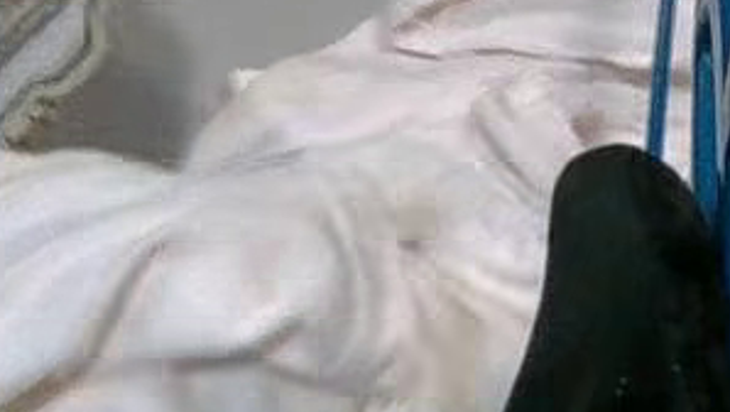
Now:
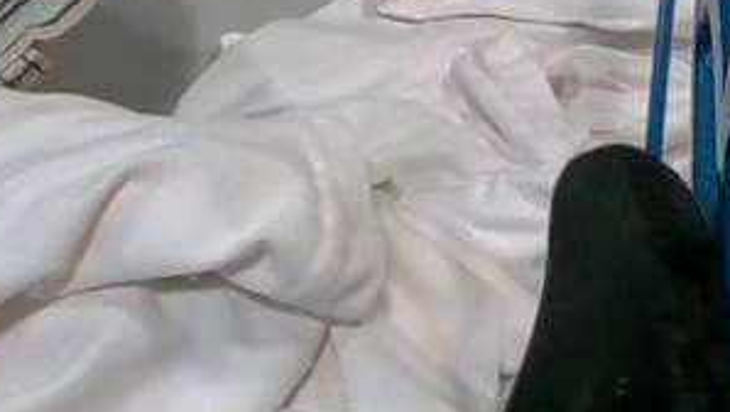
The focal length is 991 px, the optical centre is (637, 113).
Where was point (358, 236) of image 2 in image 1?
[389, 304]
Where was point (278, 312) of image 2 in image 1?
[309, 391]
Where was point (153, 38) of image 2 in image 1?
[162, 73]
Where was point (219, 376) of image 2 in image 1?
out of view
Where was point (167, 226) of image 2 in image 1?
[196, 304]
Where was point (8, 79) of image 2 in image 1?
[15, 139]
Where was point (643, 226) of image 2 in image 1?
on the gripper
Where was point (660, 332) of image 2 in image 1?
on the gripper
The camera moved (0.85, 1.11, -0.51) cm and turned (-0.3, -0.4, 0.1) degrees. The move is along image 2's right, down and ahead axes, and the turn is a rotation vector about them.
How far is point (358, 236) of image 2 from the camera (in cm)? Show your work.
In image 1: (389, 304)
Lens distortion: small
Without the rotation = (389, 304) rotated by (0.3, 0.4, -0.1) degrees = (397, 299)
Shift in y = 299 - 236 = 63 px
Pixels from centre = 299 - 113 = 186 px
Depth = (focal length * move down - pixels from centre * move ahead) / shift = (991 * 1.11 - 186 * (-0.51)) / 63 = (1100.01 - (-94.86)) / 63 = 1194.87 / 63 = 19.0 cm
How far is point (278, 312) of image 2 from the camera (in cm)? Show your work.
In image 1: (309, 391)
Lens distortion: small
Without the rotation = (309, 391) rotated by (0.3, 0.4, -0.1) degrees = (318, 385)
Shift in y = 385 - 312 = 73 px
Pixels from centre = 385 - 113 = 272 px
Depth = (focal length * move down - pixels from centre * move ahead) / shift = (991 * 1.11 - 272 * (-0.51)) / 73 = (1100.01 - (-138.72)) / 73 = 1238.73 / 73 = 17.0 cm
